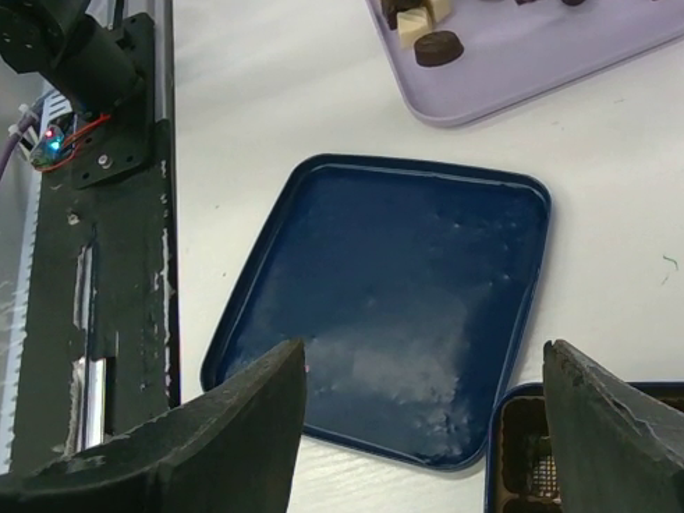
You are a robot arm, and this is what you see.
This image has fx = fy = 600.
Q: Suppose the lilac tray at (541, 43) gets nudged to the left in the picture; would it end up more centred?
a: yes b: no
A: a
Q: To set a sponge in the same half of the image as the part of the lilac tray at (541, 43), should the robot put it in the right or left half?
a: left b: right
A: b
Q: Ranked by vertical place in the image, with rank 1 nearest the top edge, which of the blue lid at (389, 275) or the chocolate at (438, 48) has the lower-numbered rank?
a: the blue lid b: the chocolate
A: b
